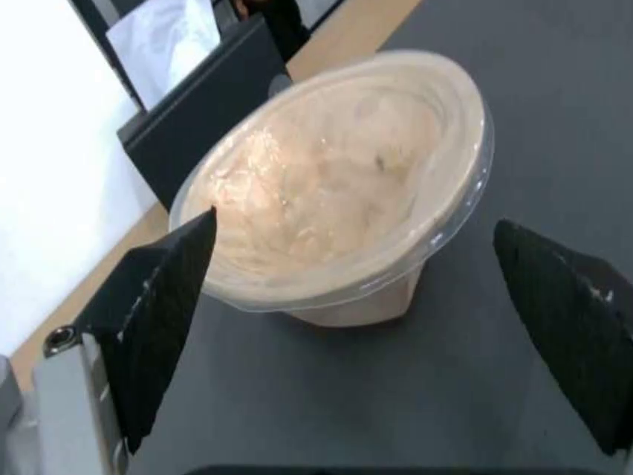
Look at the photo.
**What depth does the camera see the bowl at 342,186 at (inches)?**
9.7 in

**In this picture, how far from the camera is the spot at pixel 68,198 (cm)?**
50.9 cm

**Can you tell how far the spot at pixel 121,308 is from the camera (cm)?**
8.3 cm

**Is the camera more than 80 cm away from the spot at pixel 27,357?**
No

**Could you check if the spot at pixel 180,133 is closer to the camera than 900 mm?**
Yes

